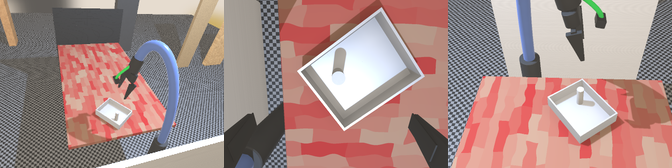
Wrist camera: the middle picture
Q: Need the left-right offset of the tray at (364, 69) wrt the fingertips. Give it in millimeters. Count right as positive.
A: 70
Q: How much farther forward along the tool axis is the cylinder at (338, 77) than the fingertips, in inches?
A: 6.8
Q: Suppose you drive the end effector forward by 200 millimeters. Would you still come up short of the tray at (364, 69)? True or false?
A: True
